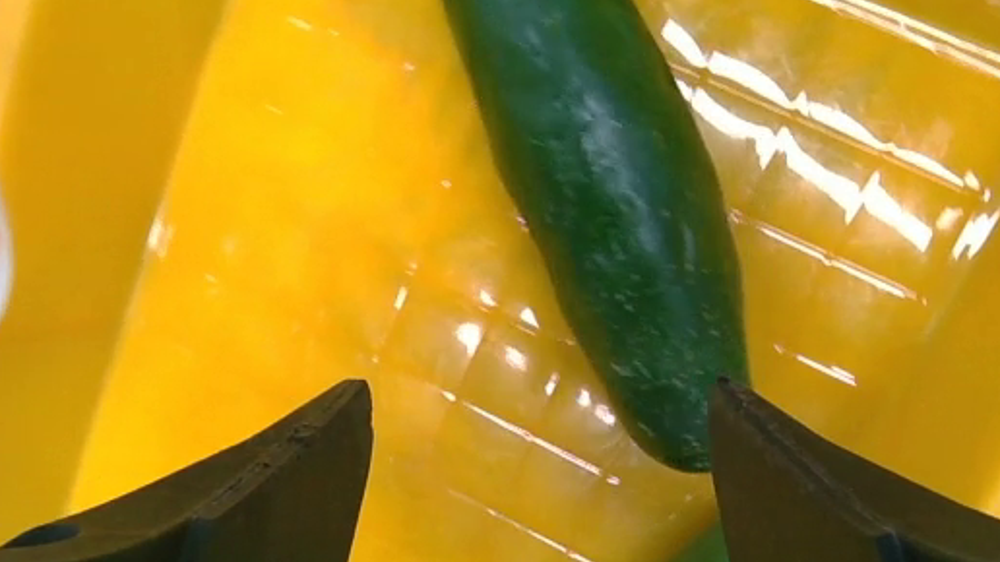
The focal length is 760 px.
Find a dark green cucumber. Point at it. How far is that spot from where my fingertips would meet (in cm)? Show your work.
Where the fingertips would meet: pixel (538, 397), depth ≈ 14.9 cm
Dark green cucumber: pixel (603, 159), depth ≈ 16.6 cm
Forward = object depth − fingertip depth = 16.6 − 14.9 = 1.7 cm
Right of the fingertips ≈ 1.4 cm
Down from the fingertips ≈ -4.9 cm
Distance = √(forward² + right² + down²) = √(1.7² + 1.4² + (-4.9)²) = 5.4 cm
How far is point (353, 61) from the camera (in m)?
0.22
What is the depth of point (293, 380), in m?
0.24
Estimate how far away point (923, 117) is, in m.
0.19
